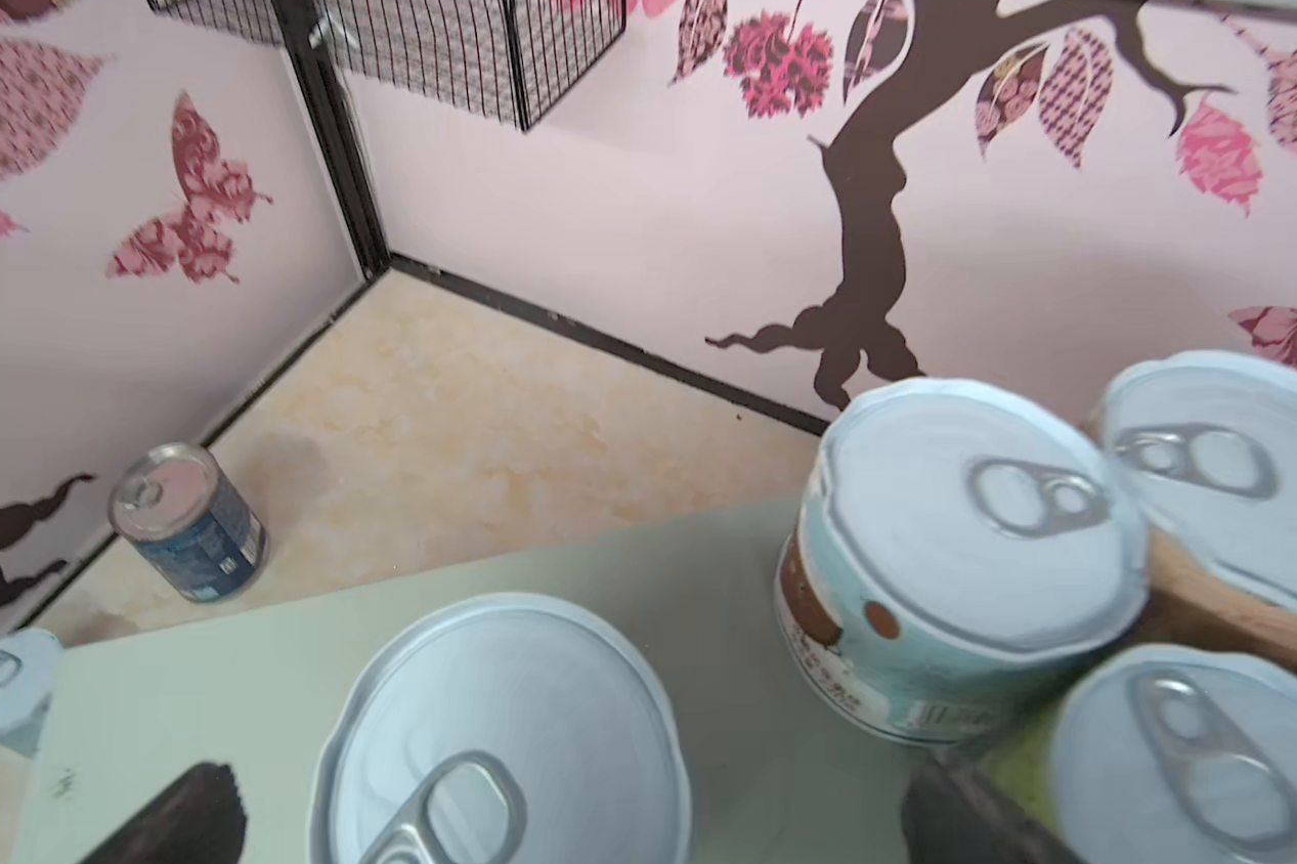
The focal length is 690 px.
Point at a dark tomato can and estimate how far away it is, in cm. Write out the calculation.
Location: (178, 511)
Edge pixels: (135, 464), (250, 579)
Size in pixels = sqrt((250 - 135)^2 + (579 - 464)^2) = 163 px
Physical size ≈ 13.0 cm
Depth = focal length * physical size / size in pixels = 690 * 13.0 / 163 = 55.0 cm
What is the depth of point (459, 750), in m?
0.14
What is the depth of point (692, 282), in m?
0.71
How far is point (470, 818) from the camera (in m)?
0.13
